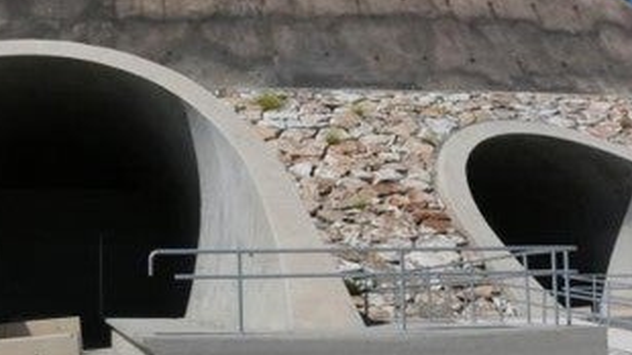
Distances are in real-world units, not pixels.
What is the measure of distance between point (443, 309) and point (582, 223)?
267 inches

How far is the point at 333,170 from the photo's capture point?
53.2ft

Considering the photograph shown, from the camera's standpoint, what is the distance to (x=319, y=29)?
28611mm

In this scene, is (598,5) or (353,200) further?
(598,5)

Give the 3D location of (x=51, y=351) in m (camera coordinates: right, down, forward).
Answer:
(-2.21, 1.45, 9.15)

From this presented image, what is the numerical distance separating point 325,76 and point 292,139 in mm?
9709

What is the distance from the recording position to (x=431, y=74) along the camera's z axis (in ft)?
90.0

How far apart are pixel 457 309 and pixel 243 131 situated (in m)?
3.54

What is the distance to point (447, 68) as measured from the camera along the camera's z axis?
27860 millimetres

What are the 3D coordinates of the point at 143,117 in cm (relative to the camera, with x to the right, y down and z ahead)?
(-260, -91, 1641)

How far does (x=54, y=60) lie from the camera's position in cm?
1436

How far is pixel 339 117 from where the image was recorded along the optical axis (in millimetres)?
17924

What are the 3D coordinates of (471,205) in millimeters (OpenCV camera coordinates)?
(2195, 381, 15648)

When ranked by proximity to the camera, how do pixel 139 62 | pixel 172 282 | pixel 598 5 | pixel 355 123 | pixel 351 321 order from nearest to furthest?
1. pixel 351 321
2. pixel 139 62
3. pixel 355 123
4. pixel 172 282
5. pixel 598 5

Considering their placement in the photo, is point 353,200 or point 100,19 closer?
point 353,200

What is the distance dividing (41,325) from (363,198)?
4.81m

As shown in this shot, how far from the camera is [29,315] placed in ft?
73.7

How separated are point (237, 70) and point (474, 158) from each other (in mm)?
9029

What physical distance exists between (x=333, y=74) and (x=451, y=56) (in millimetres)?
3637

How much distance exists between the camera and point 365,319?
13103mm

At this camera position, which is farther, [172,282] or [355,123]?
[172,282]

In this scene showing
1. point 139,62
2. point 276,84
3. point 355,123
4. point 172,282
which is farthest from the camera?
point 276,84

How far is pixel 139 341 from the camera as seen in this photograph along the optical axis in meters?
9.81
